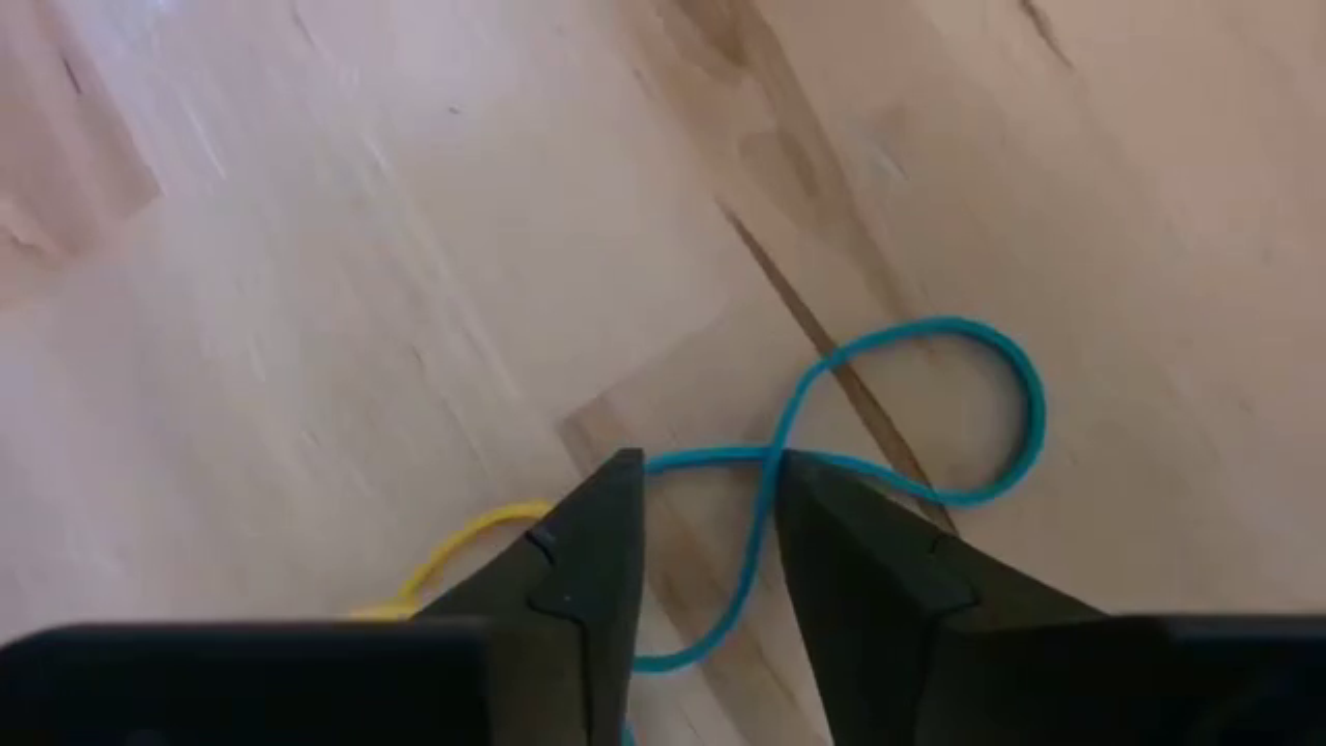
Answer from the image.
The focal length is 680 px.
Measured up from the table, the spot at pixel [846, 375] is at 0.0 centimetres.
